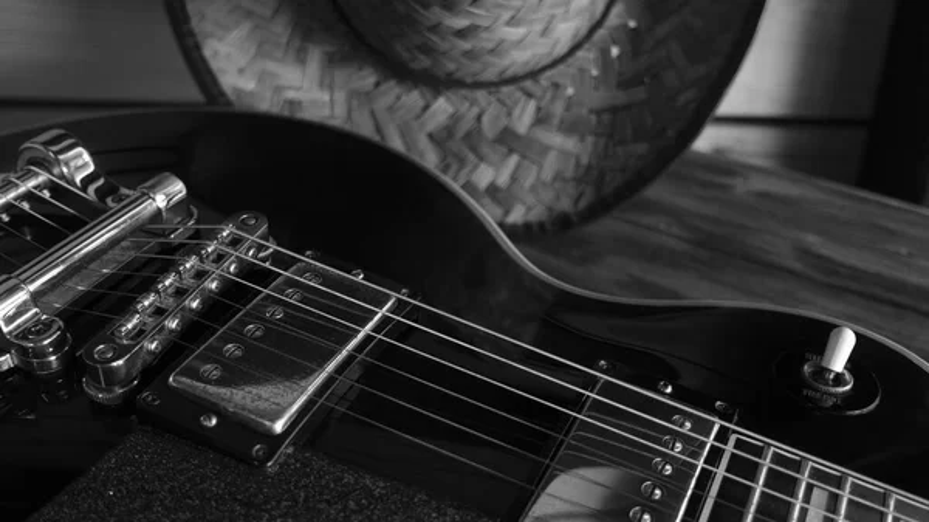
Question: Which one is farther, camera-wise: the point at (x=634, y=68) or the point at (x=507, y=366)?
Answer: point at (x=634, y=68)

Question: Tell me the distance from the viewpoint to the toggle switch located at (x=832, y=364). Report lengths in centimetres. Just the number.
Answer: 40.4

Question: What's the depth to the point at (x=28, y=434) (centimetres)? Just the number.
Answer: 40.9

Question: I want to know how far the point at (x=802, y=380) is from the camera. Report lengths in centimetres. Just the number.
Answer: 41.0

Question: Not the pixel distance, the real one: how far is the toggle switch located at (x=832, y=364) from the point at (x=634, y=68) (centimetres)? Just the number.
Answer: 20.3

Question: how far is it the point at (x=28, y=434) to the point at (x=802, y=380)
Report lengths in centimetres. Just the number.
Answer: 26.1

